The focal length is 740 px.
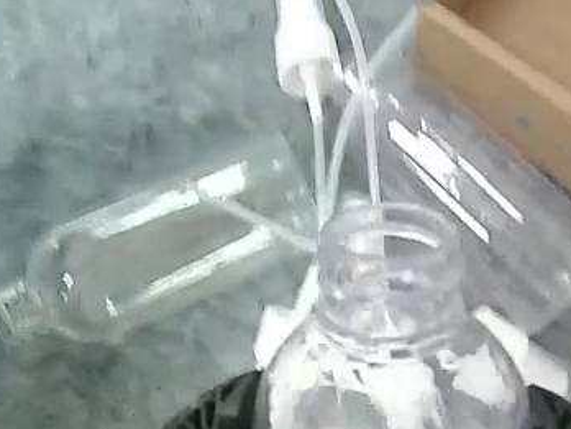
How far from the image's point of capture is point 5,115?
1.026 feet

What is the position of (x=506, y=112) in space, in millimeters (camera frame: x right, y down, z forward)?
(79, -37, 263)

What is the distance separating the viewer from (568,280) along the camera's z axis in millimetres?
267

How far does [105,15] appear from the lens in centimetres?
32.2

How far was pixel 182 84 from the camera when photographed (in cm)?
30.9

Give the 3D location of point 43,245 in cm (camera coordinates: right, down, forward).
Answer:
(-9.0, 1.2, 29.4)

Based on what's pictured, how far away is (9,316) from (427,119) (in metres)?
0.174

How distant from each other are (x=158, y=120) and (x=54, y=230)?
0.058 meters

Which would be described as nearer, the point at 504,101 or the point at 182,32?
the point at 504,101

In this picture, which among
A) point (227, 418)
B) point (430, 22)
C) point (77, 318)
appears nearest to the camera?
point (227, 418)

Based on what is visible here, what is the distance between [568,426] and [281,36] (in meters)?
0.221

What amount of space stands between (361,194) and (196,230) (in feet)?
0.211

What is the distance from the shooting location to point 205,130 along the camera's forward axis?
0.301m

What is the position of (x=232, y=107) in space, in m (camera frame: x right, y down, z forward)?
(-0.020, -0.042, 0.303)

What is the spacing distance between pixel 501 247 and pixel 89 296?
155 mm

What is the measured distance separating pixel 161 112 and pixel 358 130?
0.078 meters

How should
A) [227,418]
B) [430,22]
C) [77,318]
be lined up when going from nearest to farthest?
1. [227,418]
2. [430,22]
3. [77,318]

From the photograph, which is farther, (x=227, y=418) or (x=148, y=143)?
(x=148, y=143)

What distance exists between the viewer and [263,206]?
287mm

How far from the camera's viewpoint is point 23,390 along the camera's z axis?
27.8 cm

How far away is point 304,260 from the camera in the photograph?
277 millimetres

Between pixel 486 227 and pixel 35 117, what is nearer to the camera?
pixel 486 227

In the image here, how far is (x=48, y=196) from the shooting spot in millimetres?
300
